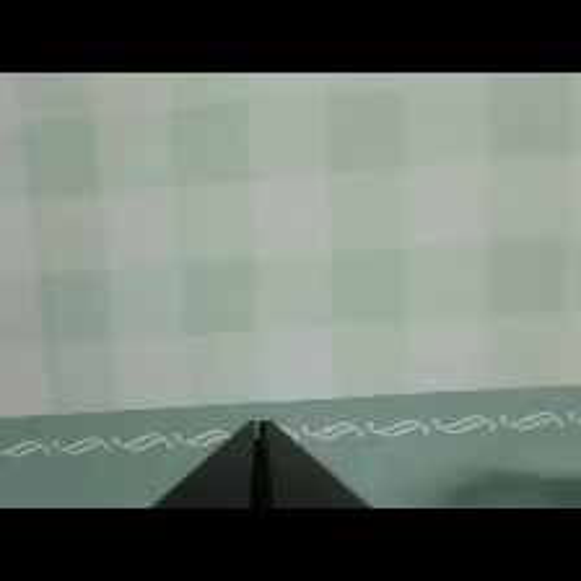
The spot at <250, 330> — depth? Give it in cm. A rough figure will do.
34 cm
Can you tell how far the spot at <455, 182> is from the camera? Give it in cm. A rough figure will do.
32 cm
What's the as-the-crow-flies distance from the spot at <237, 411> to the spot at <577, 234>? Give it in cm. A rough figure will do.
21 cm
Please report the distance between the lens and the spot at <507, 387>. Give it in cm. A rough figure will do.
33 cm
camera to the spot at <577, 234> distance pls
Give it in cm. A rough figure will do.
32 cm
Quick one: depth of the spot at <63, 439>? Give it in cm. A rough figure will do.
35 cm
